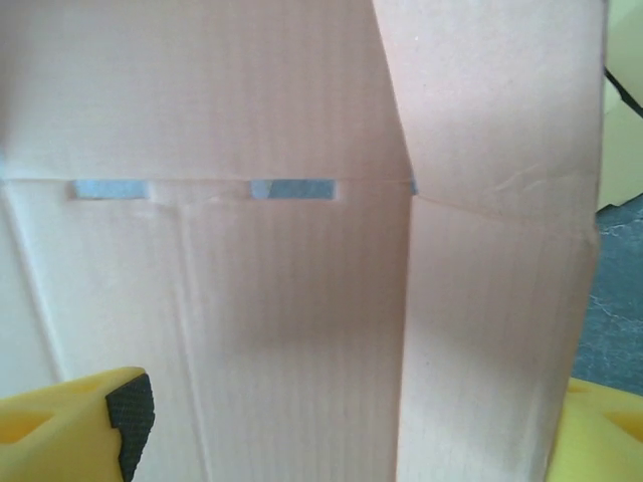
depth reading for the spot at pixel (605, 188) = 20.4 centimeters
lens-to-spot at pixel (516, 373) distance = 7.6 centimeters
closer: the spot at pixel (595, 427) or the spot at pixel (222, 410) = the spot at pixel (595, 427)
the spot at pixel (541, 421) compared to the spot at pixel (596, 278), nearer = the spot at pixel (541, 421)
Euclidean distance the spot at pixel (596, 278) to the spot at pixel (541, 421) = 16.4 centimeters
